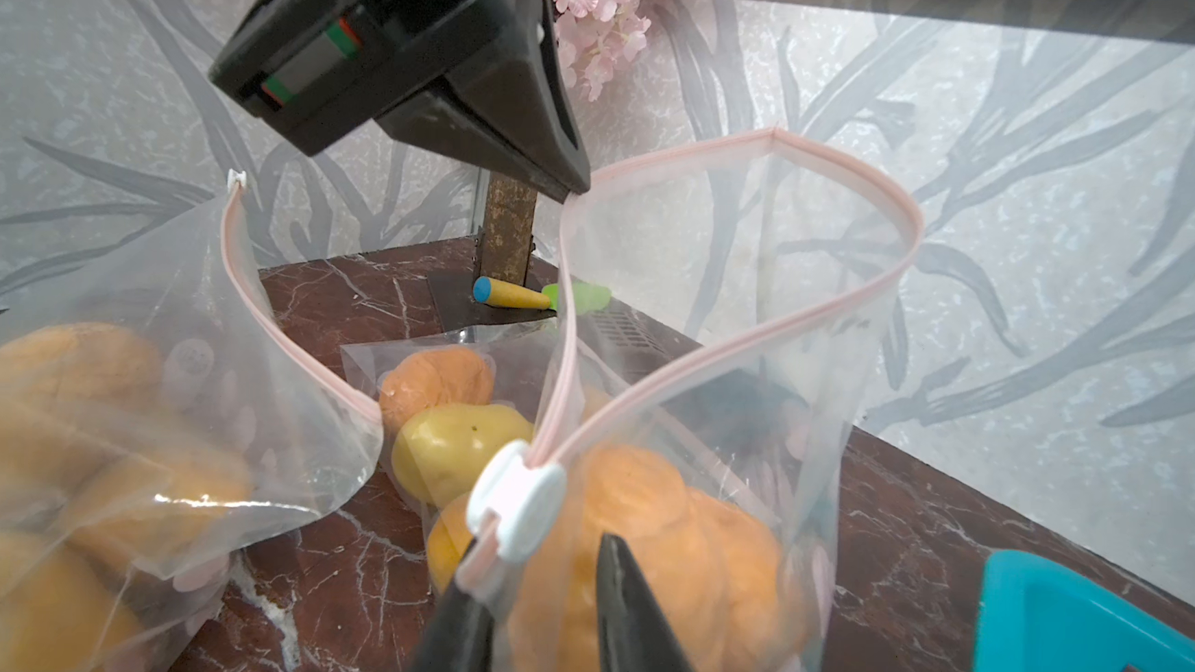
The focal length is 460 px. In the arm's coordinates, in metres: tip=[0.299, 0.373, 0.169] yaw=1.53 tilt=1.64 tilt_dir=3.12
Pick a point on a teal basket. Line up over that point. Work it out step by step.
Teal basket: pixel (1063, 640)
Where the gripper would land: (546, 554)
Offset right in the image ~ 0.228 m
Offset up in the image ~ 0.058 m (measured in the arm's xy plane; from this camera angle, the point appears below the landing spot)
Image right, in the arm's axes = (cos(yaw), sin(yaw)) = (cos(1.53), sin(1.53)) = (0.041, 0.999)
Image up, in the arm's axes = (-sin(yaw), cos(yaw)) = (-0.999, 0.041)
Move = offset right * image right + offset up * image up = 0.228 * (0.041, 0.999) + 0.058 * (-0.999, 0.041) = (-0.049, 0.230) m
New position = tip + move = (0.299, 0.373) + (-0.049, 0.230) = (0.250, 0.603) m
Distance to move = sqrt((-0.049)**2 + 0.230**2) = 0.235 m
Lined up before the move (within 0.02 m)? 0.235 >= 0.02, so no
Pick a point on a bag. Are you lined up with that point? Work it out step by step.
Bag: pixel (131, 434)
Where the gripper would land: (546, 554)
Offset right in the image ~ -0.135 m
Offset up in the image ~ 0.057 m
Image right, in the arm's axes = (cos(yaw), sin(yaw)) = (cos(1.53), sin(1.53)) = (0.041, 0.999)
Image up, in the arm's axes = (-sin(yaw), cos(yaw)) = (-0.999, 0.041)
Move = offset right * image right + offset up * image up = -0.135 * (0.041, 0.999) + 0.057 * (-0.999, 0.041) = (-0.062, -0.133) m
New position = tip + move = (0.299, 0.373) + (-0.062, -0.133) = (0.237, 0.240) m
Distance to move = sqrt((-0.062)**2 + (-0.133)**2) = 0.147 m
Lined up (within 0.02 m)? 0.147 >= 0.02, so no
